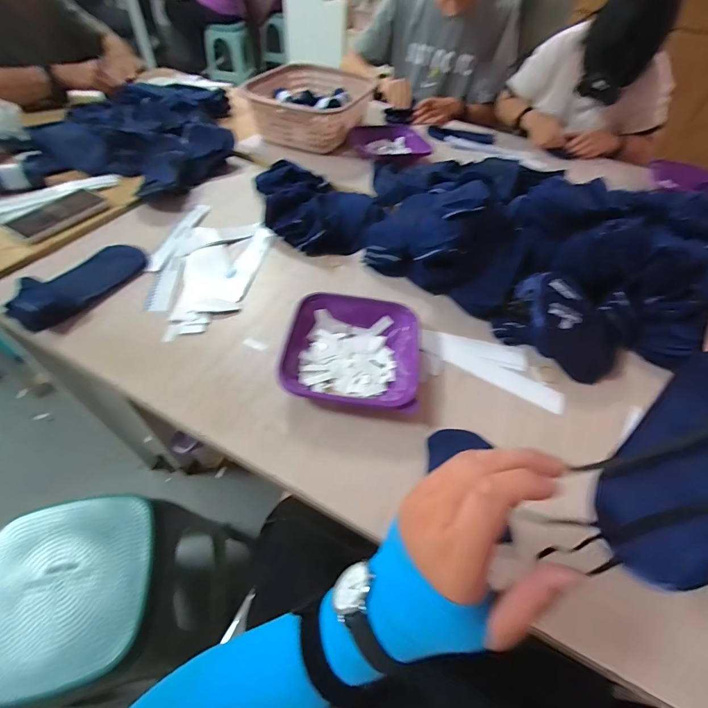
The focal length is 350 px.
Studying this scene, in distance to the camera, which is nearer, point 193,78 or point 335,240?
point 335,240

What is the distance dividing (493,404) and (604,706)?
0.376m

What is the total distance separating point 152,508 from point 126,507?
0.202 feet

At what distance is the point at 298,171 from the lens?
2.438 ft

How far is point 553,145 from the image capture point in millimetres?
1018

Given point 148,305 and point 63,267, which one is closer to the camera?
point 148,305

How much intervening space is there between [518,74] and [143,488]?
196.3 cm

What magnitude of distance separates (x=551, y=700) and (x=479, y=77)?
1.602 metres

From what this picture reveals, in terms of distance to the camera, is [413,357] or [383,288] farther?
[383,288]

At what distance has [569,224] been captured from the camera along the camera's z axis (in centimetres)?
59.2

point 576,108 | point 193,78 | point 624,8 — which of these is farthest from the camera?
point 193,78

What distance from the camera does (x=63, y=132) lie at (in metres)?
0.896

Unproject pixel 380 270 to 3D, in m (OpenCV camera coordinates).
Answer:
(0.049, -0.152, 0.647)

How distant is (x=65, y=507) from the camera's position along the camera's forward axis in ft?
2.326

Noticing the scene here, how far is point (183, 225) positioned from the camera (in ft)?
2.257

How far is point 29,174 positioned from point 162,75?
0.643 metres

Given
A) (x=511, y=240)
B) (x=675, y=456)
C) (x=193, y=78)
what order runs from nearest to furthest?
(x=675, y=456), (x=511, y=240), (x=193, y=78)

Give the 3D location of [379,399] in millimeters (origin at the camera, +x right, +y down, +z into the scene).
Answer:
(35, 60, 473)

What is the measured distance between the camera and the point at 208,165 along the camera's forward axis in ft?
2.762

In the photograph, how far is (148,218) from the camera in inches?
29.43

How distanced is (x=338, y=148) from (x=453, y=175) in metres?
0.386

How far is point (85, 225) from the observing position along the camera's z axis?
67.9 cm

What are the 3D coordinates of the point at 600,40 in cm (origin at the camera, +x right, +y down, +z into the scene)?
(58.9, -74.9, 84.6)
